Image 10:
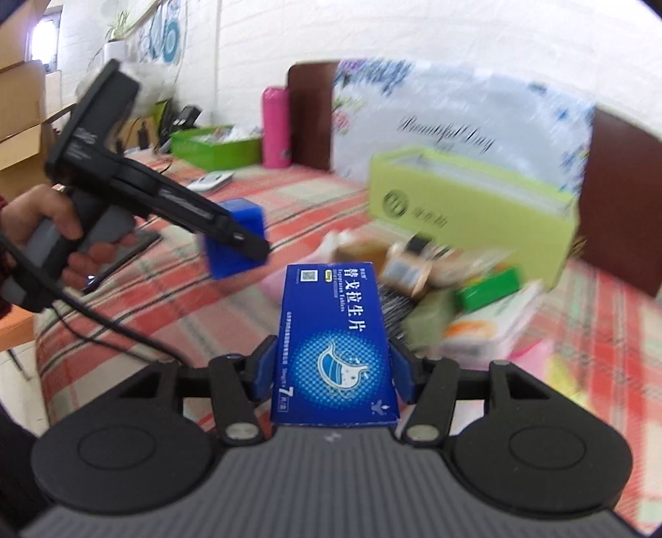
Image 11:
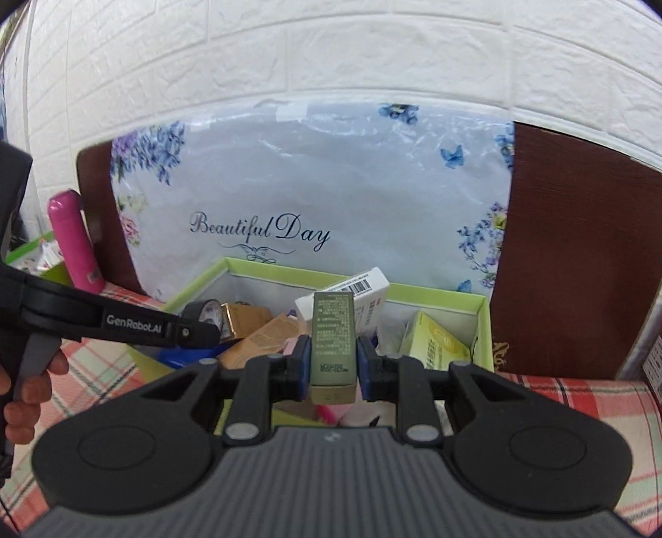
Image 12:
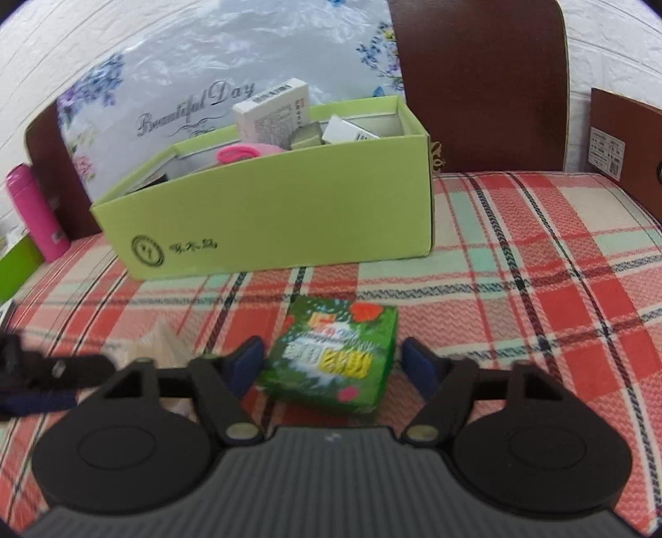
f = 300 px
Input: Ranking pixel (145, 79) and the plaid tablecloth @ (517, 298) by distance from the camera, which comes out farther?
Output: It's pixel (145, 79).
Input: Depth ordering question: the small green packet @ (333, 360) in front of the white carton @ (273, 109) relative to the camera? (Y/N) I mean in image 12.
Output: Y
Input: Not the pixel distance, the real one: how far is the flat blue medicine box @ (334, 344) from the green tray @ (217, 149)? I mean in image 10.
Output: Somewhere around 639 millimeters.
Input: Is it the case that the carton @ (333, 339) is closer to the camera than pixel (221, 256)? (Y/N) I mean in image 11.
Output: Y
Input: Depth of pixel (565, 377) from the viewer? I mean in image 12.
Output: 122 millimeters or so.
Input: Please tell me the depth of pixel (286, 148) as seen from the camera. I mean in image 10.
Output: I'd estimate 682 millimeters.
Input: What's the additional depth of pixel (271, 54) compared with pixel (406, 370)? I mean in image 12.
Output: Around 140 millimeters, I think.
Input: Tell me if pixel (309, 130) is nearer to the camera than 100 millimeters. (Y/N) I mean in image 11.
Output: N
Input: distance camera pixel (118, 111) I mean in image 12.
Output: That's 297 millimeters.
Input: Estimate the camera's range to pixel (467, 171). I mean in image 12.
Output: It's roughly 325 millimeters from the lens.
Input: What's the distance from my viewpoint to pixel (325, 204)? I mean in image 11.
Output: Roughly 272 millimeters.
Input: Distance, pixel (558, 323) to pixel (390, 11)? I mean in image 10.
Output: Around 591 millimeters, point to point.
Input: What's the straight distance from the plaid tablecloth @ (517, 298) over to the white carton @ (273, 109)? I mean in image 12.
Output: Approximately 232 millimeters.
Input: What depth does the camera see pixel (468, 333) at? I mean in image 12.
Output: Roughly 161 millimeters.
